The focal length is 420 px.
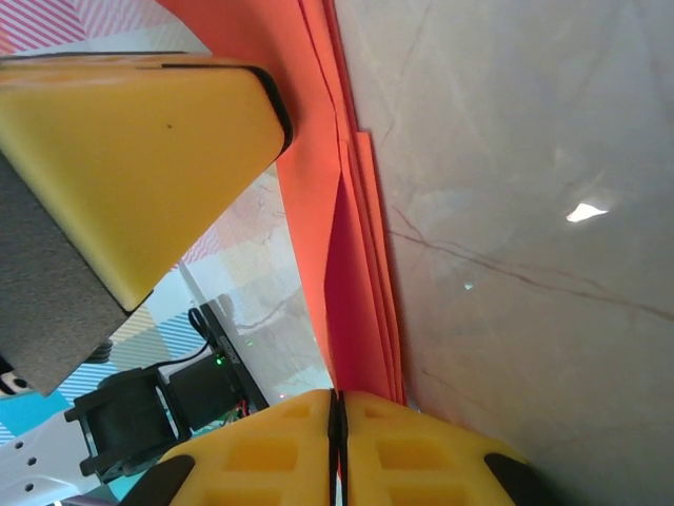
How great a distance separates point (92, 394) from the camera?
36.6cm

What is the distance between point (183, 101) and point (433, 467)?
0.229 ft

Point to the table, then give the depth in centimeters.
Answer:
(506, 127), 4.1 centimeters

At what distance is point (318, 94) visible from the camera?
6.6 centimetres

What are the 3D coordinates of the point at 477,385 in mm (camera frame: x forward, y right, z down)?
(65, 23, 21)

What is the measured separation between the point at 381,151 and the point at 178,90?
0.032 m

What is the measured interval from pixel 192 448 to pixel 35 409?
0.695 metres

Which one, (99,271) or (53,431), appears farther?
(53,431)

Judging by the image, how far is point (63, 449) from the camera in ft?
1.107

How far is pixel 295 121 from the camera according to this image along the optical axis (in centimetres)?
7.5

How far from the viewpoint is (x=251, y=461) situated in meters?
0.071

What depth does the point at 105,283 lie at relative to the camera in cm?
6.2

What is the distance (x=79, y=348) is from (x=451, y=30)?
74 millimetres

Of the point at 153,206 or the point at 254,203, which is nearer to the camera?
the point at 153,206

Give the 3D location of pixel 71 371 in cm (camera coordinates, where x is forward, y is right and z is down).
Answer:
(7.4, -4.7, 2.1)

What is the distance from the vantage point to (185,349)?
74.8cm

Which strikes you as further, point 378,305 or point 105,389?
point 105,389

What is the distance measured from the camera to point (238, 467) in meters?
0.066
